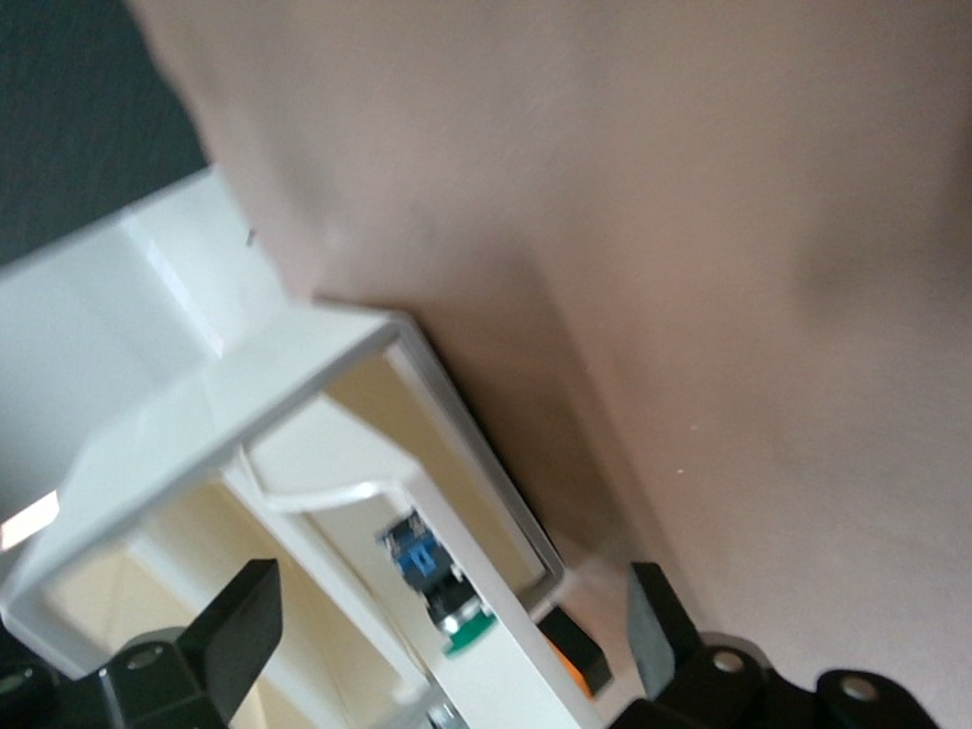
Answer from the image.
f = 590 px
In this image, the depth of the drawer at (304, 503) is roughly 0.273 m.
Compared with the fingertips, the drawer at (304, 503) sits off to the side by 0.076 m to the left.
